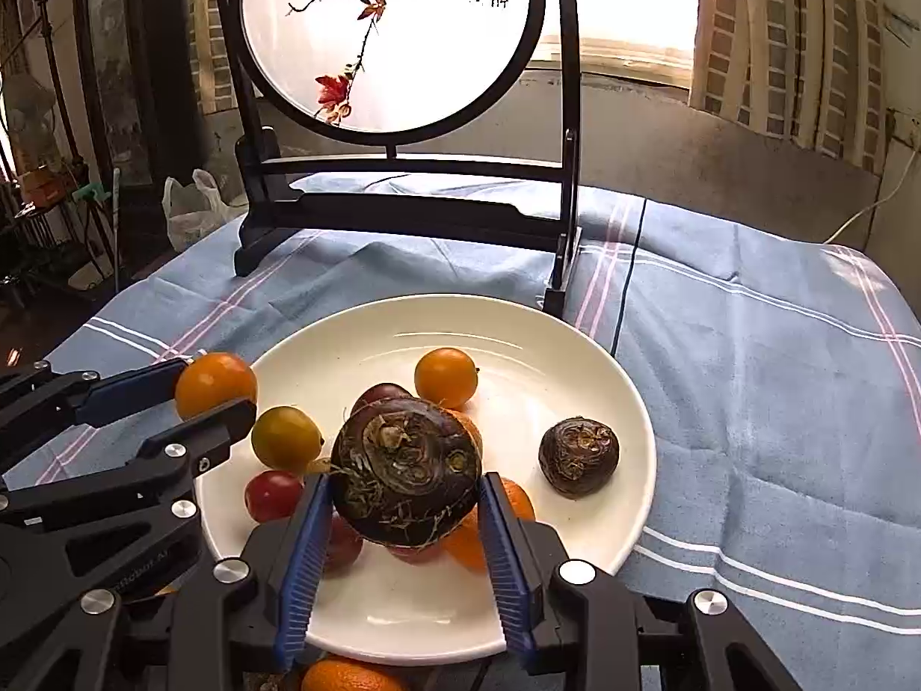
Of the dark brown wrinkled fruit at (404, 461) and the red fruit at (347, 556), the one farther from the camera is the red fruit.
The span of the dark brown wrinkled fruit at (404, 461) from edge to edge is 4 centimetres.
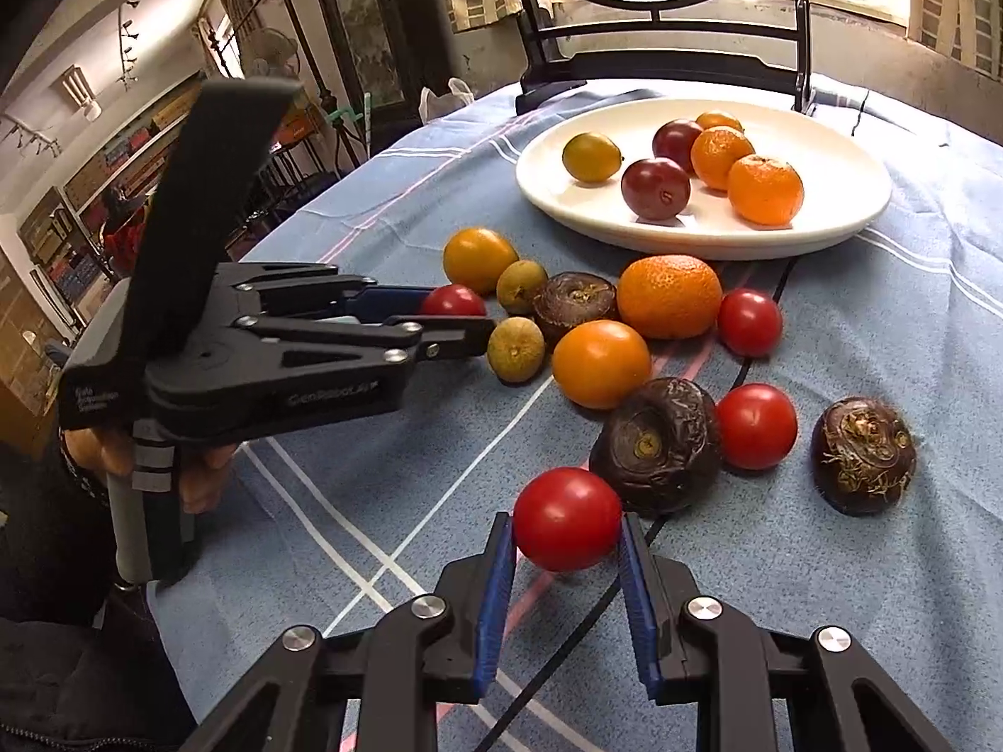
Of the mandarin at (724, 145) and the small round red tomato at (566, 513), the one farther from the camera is the mandarin.
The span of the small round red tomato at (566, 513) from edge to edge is 3 centimetres.
